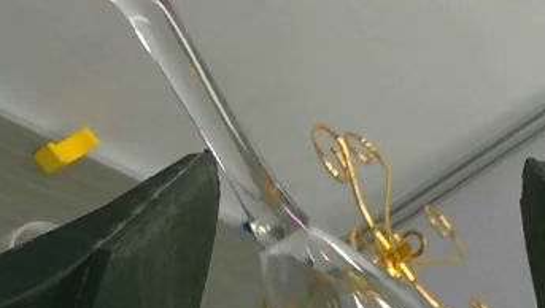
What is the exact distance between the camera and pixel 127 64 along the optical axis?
809mm

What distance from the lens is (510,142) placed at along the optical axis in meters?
1.038

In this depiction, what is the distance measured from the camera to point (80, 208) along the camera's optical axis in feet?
2.644

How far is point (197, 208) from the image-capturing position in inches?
5.72

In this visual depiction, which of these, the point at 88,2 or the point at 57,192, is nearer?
the point at 88,2

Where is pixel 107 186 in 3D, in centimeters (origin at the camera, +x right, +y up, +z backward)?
(-19.1, -3.6, -86.1)

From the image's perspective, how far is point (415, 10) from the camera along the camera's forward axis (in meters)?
0.829

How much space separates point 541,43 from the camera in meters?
0.923

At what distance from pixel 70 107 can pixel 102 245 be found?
2.521 ft

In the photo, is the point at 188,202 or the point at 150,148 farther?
the point at 150,148

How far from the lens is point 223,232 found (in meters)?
0.997

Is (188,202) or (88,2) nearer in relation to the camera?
(188,202)

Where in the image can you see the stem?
[185,81]

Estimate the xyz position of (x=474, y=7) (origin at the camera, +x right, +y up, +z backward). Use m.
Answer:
(0.260, 0.188, -0.844)

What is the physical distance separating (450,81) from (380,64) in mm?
123

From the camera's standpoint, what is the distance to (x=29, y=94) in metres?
0.812

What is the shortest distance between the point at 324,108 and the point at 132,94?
9.89 inches
